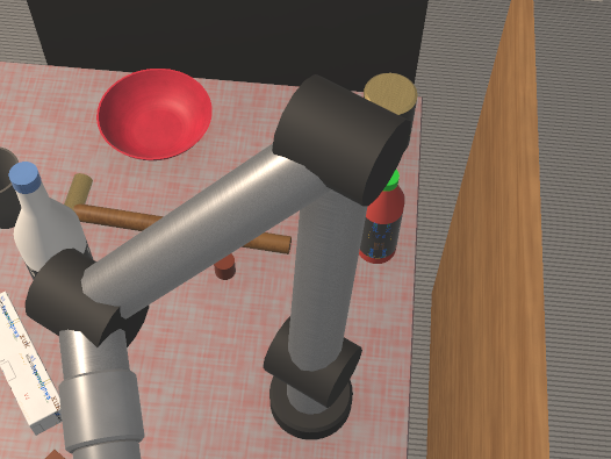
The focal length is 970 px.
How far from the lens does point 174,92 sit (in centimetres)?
144.0

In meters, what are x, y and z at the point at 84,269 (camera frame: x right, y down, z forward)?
(-0.204, 0.036, 0.894)

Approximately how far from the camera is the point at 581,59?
2.36 metres

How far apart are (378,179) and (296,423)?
477mm

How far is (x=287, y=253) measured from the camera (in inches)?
51.53

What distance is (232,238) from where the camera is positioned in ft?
2.68

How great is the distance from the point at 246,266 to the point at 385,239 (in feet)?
0.63

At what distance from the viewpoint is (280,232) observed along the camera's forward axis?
1.34 m

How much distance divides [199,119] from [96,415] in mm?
656

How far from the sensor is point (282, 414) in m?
1.16

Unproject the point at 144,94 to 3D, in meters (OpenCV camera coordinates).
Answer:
(-0.239, -0.200, 1.440)

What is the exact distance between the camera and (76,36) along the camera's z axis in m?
1.85

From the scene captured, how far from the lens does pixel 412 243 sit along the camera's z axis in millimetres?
1331

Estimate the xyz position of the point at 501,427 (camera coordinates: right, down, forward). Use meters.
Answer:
(0.221, 0.223, 1.087)

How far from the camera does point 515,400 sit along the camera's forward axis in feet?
3.35

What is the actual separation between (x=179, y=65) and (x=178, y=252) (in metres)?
1.12
